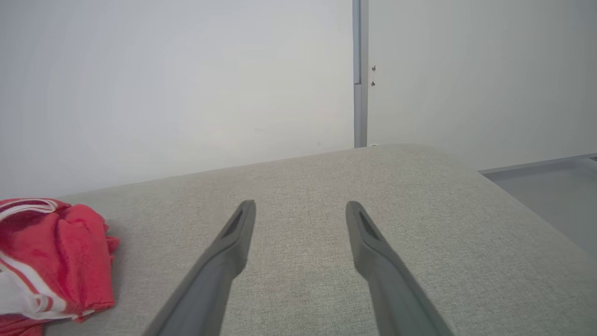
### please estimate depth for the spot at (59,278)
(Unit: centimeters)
19.6 cm

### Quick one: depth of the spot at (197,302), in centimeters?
6.3 cm

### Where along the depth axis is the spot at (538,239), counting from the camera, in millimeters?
225 mm

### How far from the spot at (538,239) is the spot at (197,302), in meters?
0.321 m

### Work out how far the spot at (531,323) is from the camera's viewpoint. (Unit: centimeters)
16.1 cm

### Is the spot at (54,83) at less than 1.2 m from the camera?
yes

